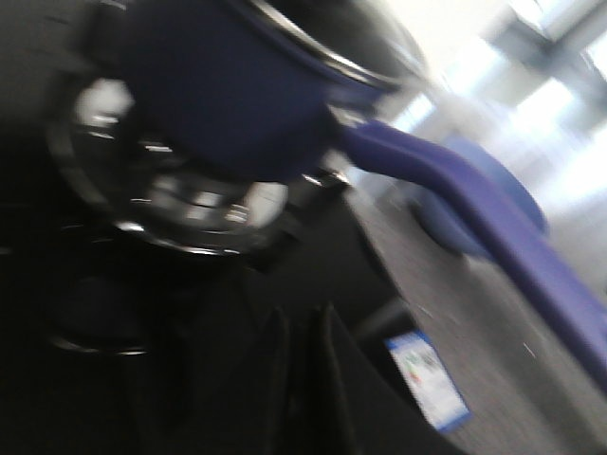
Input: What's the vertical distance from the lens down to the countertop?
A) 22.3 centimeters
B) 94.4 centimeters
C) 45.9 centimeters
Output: A
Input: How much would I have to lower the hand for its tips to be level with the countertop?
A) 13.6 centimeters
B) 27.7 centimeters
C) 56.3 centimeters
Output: A
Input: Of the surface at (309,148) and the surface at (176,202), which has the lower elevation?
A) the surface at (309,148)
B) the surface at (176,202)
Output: B
